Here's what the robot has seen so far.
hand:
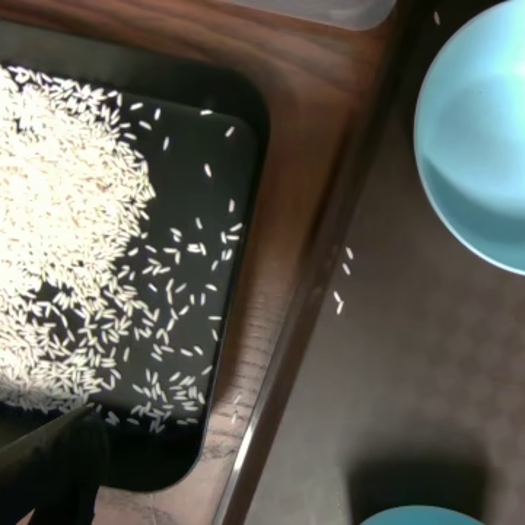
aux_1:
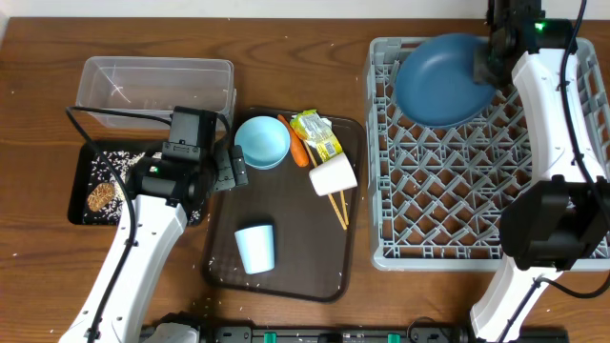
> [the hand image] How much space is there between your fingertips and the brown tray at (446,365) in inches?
The fingertips are 6.3 inches from the brown tray at (446,365).
